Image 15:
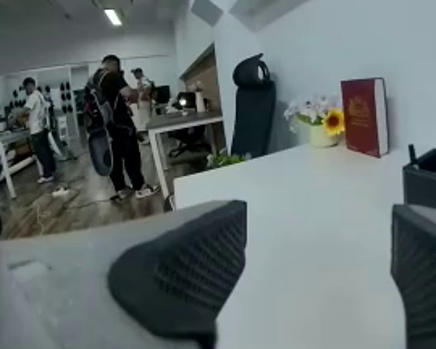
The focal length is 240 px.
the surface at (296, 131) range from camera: 46.0 inches
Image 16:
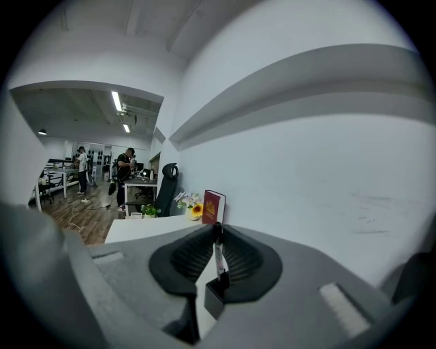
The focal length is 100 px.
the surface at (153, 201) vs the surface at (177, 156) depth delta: 59.9 inches
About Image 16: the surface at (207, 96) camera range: 21.3 inches
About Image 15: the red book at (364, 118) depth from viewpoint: 22.6 inches
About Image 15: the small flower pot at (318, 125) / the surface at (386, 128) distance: 9.5 inches
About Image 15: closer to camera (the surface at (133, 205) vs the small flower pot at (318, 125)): The small flower pot at (318, 125)
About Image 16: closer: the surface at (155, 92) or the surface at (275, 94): The surface at (275, 94)
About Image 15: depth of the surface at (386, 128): 21.1 inches
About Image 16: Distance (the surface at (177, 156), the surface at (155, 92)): 40.7 inches
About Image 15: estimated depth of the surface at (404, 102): 19.9 inches
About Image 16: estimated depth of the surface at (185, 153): 44.4 inches
